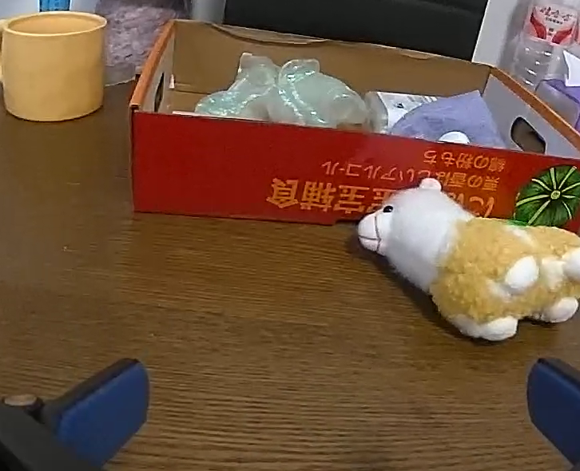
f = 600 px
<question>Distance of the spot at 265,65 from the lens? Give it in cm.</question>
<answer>Approximately 52.5 cm.</answer>
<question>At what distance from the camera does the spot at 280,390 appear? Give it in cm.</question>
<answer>Approximately 26.9 cm.</answer>
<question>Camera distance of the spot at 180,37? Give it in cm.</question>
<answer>Approximately 53.8 cm.</answer>
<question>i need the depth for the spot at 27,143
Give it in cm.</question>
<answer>Approximately 44.3 cm.</answer>
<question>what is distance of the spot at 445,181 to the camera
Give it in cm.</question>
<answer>Approximately 38.5 cm.</answer>
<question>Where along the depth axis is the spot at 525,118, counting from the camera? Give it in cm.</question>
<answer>Approximately 51.4 cm.</answer>
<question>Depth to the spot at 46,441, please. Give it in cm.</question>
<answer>Approximately 8.2 cm.</answer>
